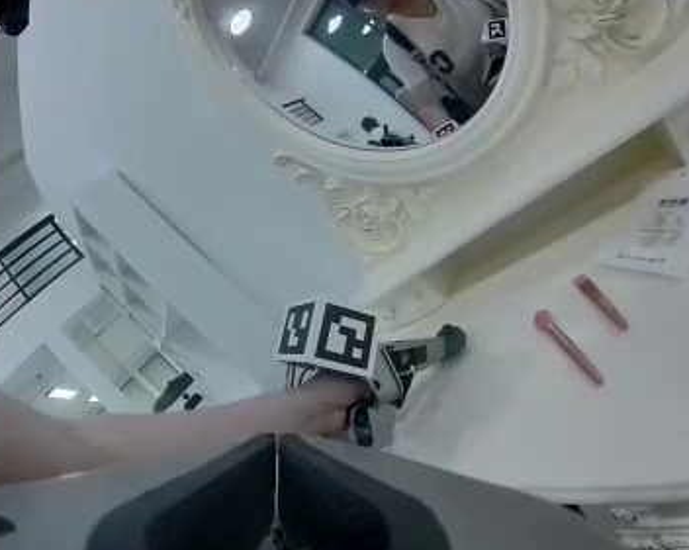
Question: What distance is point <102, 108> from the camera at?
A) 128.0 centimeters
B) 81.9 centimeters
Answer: B

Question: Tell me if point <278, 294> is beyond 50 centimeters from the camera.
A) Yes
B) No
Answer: A

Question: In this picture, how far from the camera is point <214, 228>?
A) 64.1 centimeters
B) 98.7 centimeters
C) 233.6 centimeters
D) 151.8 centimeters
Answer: B

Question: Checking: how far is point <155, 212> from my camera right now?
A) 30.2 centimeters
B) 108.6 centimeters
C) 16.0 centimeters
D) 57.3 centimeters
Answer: B

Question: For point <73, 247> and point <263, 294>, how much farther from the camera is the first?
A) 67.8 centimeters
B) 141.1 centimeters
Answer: B

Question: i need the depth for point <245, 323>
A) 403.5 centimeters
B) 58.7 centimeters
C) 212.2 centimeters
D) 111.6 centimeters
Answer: D

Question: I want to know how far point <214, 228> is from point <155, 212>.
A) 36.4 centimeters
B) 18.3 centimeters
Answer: A

